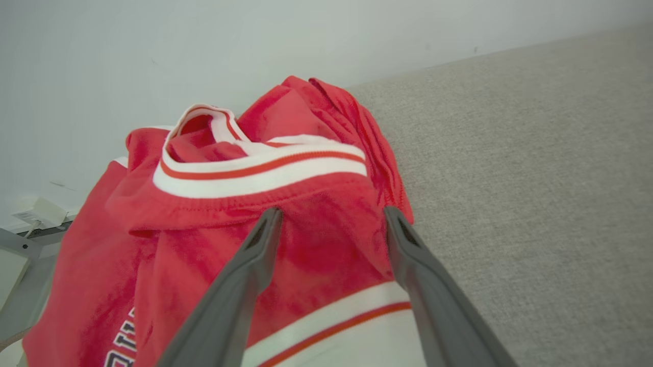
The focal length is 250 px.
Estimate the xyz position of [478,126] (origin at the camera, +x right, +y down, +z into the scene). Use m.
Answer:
(0.101, -0.033, 0.163)

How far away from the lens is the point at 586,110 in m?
0.15

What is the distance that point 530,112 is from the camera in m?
0.16

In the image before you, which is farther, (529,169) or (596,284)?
(529,169)

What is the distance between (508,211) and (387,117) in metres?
0.10

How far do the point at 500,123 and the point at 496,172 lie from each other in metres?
0.04

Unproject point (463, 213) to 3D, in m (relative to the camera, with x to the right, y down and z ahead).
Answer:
(0.074, 0.020, 0.134)

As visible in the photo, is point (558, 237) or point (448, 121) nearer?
point (558, 237)

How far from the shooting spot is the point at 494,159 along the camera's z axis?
14.4 cm

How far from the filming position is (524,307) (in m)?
0.10

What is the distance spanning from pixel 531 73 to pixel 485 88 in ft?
0.14

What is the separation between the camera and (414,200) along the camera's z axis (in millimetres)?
148

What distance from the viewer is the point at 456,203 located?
0.14m

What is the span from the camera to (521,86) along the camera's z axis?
0.598 ft

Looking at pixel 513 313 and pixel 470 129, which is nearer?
pixel 513 313

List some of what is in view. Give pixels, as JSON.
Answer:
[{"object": "small white box", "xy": [43, 212]}]

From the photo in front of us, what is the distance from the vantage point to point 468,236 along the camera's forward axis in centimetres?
12.7

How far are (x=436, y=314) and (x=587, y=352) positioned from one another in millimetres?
84
